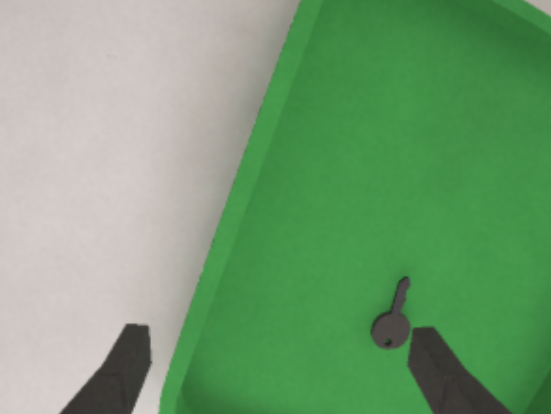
The camera sees the tray at pixel 435,192 at a depth of 8.5 inches.
The camera sees the key at pixel 393,320 at a depth of 8.9 inches.
Along the camera's viewing axis, point 533,366 is 9.5 inches out.
